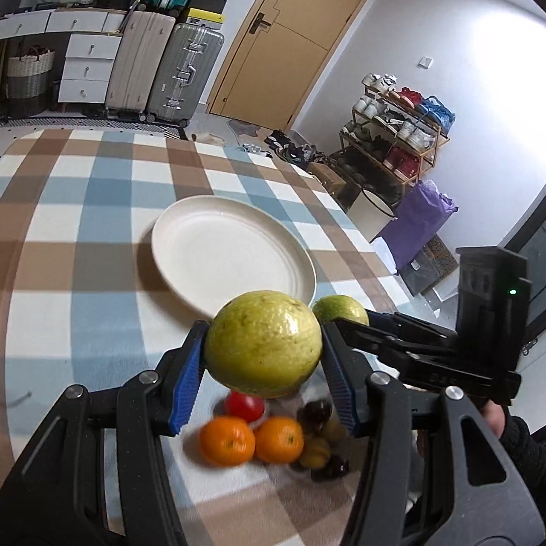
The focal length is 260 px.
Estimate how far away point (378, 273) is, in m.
0.497
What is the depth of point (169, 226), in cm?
30.6
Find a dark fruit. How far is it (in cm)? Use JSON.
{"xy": [317, 412], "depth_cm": 21.7}
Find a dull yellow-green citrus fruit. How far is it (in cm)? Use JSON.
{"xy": [263, 341], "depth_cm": 9.6}
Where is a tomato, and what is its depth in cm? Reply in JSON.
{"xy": [244, 406], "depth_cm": 18.7}
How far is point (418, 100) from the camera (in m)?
1.317
